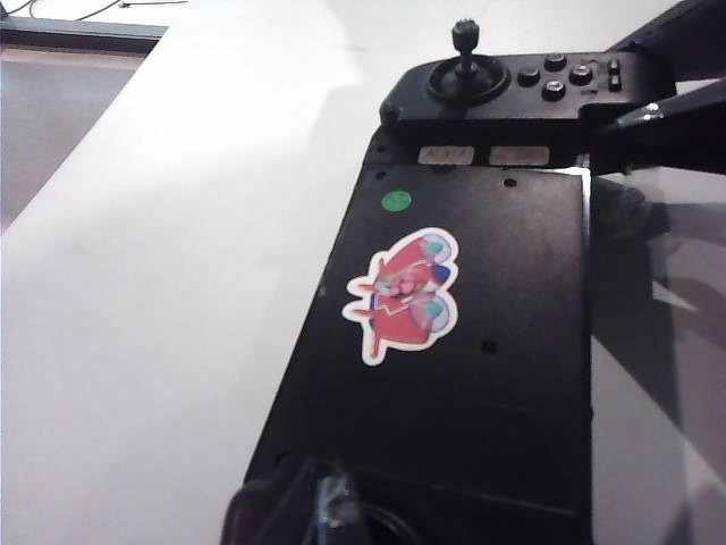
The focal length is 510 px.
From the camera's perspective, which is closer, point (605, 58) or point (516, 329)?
point (516, 329)

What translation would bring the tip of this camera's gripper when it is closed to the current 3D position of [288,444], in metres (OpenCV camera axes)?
(-0.011, 0.003, 0.030)

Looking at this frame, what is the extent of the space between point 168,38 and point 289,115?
0.11m

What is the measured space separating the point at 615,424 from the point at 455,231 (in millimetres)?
76

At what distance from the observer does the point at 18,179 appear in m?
0.26

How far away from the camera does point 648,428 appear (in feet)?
0.51

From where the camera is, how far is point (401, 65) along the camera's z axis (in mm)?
282

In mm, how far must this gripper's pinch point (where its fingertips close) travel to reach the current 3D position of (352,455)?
27

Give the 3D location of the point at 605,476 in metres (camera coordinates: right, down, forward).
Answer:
(0.066, 0.058, 0.148)

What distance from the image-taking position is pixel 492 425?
0.12 m

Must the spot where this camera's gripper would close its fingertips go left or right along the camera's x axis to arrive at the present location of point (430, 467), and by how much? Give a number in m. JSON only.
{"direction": "right", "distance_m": 0.022}

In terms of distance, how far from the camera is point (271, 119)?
25.5 cm

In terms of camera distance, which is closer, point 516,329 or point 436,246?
point 516,329

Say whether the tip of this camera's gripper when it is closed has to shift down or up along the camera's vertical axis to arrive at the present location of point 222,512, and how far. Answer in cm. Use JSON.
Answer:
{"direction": "down", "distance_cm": 2.9}

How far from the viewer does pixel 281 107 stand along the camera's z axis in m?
0.26

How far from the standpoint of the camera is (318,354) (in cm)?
14.2

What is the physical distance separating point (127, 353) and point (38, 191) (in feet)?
0.40

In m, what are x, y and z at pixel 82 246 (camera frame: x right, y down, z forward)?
(-0.116, -0.011, 0.206)

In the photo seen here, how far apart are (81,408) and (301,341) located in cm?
7.8

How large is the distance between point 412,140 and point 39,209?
0.526 ft

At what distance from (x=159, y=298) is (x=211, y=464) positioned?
68 mm

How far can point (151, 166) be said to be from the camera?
0.771 ft

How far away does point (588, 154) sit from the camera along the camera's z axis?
0.18 metres

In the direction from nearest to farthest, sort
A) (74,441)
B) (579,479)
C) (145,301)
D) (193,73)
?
(579,479) → (74,441) → (145,301) → (193,73)

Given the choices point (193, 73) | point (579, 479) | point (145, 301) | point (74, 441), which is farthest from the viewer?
point (193, 73)

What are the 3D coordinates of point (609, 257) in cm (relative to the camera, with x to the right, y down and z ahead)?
(9.0, -0.6, 19.7)

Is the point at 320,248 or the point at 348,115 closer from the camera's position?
the point at 320,248
